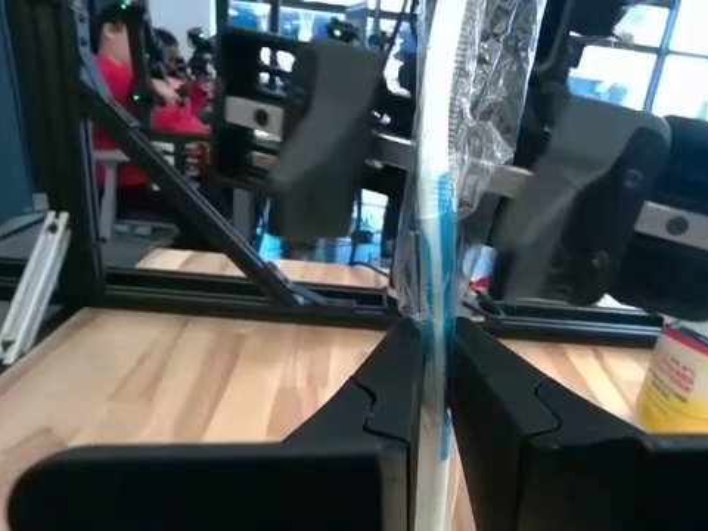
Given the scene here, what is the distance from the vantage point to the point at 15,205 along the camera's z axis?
305.9 cm

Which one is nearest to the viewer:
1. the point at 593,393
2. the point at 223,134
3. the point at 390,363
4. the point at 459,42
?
the point at 390,363

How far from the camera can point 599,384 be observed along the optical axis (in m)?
0.462

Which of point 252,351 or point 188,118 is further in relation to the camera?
point 188,118

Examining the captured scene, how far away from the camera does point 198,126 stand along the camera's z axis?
65.04 inches

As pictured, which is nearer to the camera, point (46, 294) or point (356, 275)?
point (46, 294)

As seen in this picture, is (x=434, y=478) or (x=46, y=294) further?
(x=46, y=294)

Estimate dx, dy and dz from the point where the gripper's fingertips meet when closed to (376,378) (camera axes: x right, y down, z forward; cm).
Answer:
(-1.7, 0.0, -3.3)

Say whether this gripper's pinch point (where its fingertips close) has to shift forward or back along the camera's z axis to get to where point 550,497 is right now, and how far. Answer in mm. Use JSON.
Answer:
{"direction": "back", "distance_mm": 55}

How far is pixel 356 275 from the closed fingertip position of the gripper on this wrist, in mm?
541

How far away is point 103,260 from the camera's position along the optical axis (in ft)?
1.809

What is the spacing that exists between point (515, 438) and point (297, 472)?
0.039 meters

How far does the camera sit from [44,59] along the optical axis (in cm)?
44.5

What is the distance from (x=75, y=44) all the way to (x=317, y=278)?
0.346m

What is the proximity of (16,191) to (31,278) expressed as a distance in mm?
3167

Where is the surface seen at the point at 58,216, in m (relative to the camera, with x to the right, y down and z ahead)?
(-0.293, -0.049, 0.500)

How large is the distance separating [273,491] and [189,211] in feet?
1.655

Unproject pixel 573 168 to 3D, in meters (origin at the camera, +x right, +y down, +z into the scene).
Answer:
(0.060, -0.027, 0.127)

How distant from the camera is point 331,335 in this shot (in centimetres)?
51.9

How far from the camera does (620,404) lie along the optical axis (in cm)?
43.3

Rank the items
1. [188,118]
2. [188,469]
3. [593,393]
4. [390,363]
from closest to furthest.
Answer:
[188,469] < [390,363] < [593,393] < [188,118]

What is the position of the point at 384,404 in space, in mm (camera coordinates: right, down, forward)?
(4, 19, 66)

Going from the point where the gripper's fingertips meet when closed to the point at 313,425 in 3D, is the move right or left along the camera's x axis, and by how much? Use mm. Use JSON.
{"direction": "left", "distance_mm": 25}

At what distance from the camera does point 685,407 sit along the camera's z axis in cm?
34.7

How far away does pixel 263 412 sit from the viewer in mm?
402

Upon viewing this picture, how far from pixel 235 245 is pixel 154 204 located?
1.304m

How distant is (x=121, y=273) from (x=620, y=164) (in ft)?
1.858
